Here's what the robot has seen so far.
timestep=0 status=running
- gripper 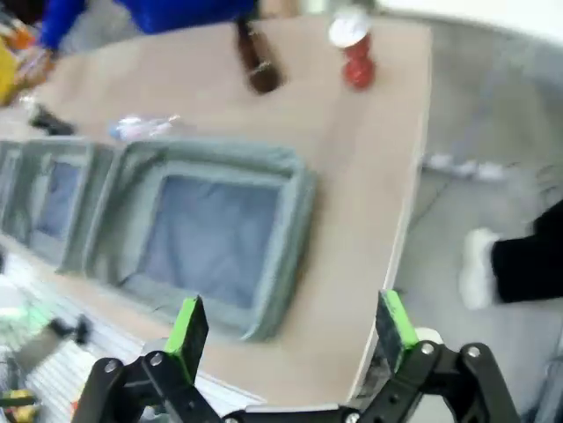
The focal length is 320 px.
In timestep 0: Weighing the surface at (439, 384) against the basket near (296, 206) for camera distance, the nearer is the surface at (439, 384).
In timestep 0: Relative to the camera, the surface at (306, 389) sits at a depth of 35.3 cm.
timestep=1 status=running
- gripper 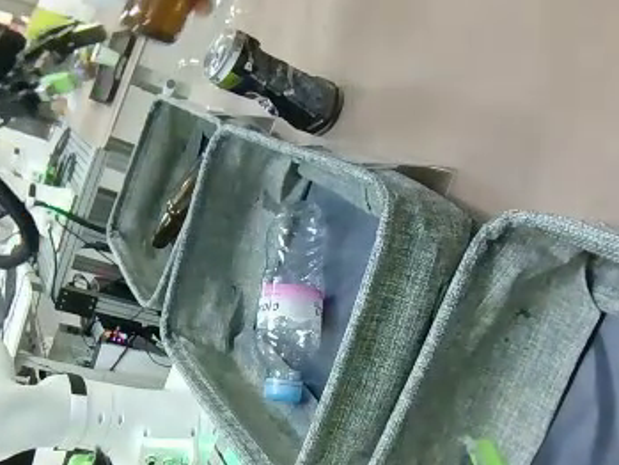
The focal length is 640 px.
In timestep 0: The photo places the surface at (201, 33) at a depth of 58.2 cm.
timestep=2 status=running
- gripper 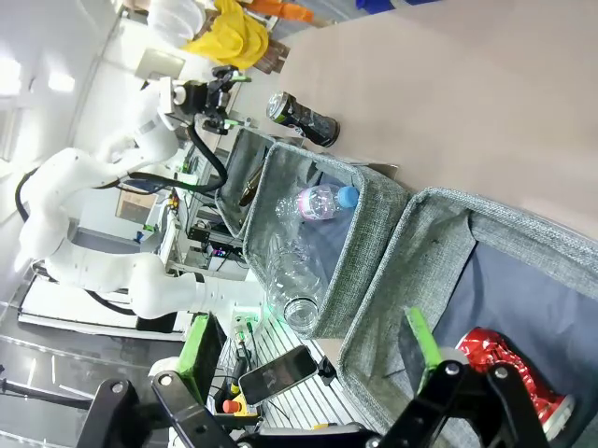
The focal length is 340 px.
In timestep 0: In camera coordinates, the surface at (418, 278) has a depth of 117.5 cm.
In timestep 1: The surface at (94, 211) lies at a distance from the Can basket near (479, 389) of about 212.0 cm.
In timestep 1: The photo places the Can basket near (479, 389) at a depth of 35.4 cm.
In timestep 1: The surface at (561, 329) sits 33.5 cm from the camera.
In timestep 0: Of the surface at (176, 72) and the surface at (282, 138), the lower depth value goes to the surface at (282, 138).
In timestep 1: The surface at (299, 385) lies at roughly 52.0 cm from the camera.
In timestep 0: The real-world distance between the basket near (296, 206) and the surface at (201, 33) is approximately 48.5 cm.
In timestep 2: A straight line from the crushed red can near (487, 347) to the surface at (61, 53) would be 469.5 cm long.
